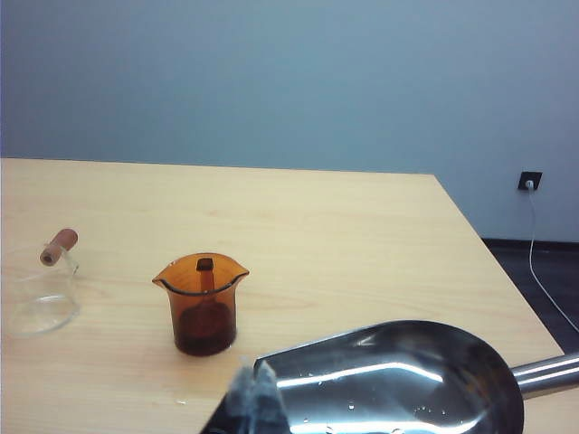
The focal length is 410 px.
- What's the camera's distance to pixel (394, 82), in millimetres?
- 1716 mm
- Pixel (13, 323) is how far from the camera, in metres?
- 0.352 m
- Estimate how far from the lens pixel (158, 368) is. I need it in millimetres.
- 312 mm
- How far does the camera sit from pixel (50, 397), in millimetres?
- 285 mm
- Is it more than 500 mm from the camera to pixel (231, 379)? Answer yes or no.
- no
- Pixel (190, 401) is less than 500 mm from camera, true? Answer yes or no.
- yes
